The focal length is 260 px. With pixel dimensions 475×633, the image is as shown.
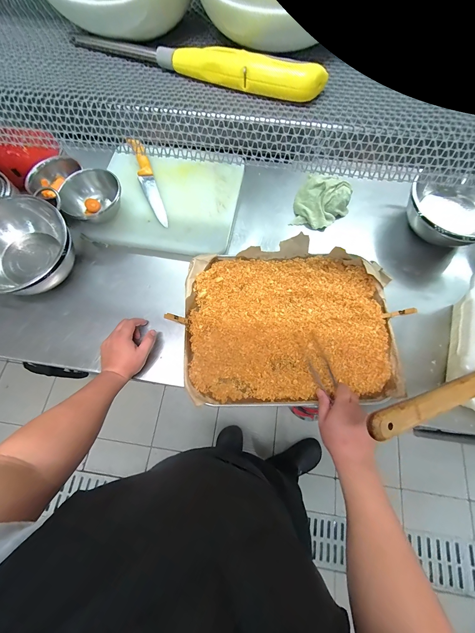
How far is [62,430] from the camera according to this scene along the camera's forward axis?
39.2 cm

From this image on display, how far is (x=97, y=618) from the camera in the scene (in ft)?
0.50

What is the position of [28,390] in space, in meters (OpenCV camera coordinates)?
(-1.299, 0.459, 1.590)

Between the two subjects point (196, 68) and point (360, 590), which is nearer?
point (196, 68)

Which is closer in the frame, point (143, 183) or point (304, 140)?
point (304, 140)

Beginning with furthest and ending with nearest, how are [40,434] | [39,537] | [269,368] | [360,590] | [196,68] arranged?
[269,368] > [40,434] > [360,590] > [196,68] > [39,537]

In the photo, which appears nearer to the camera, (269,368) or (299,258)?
(269,368)

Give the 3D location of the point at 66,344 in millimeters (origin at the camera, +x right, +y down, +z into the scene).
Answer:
(-418, 68, 625)

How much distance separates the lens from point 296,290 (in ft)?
2.10

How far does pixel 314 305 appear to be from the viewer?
0.63 meters

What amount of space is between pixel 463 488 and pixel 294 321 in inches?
60.48

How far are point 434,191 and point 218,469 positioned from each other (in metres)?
0.87

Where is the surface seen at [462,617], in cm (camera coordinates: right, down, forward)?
(102.1, 136.6, 116.4)

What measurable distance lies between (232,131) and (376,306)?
525mm

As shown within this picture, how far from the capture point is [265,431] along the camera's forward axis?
1405 millimetres

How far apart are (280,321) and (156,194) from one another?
50.6cm

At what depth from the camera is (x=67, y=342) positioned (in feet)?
2.06

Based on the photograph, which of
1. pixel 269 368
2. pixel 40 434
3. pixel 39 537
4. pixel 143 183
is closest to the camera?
pixel 39 537

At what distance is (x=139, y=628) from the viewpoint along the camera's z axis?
15.2 centimetres

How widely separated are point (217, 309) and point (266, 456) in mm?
1065

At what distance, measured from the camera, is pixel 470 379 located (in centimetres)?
42.0

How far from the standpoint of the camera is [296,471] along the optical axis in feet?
4.07

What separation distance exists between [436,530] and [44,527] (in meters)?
1.81
